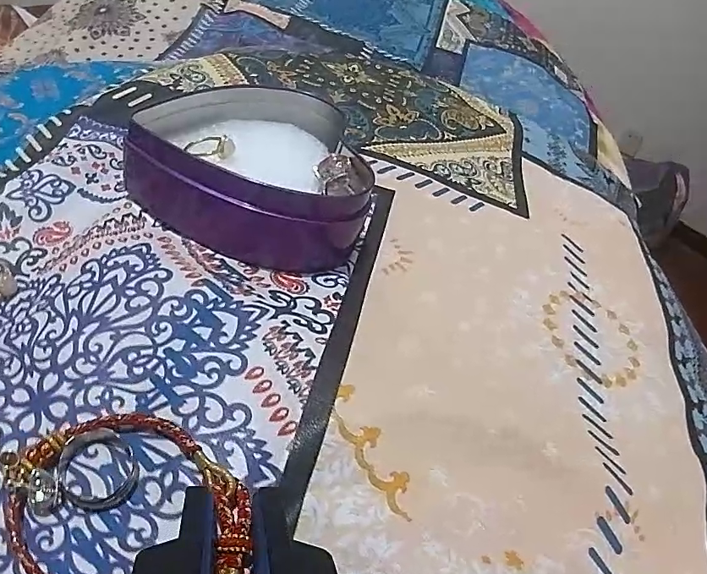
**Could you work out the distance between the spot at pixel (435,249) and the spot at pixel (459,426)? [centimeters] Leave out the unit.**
10.0

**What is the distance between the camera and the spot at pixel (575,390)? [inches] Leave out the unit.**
7.4

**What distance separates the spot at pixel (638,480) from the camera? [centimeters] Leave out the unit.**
15.8

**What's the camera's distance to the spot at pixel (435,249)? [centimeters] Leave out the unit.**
23.1

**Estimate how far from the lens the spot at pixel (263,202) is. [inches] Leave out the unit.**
7.0

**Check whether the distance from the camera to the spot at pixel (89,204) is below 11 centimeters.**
nope

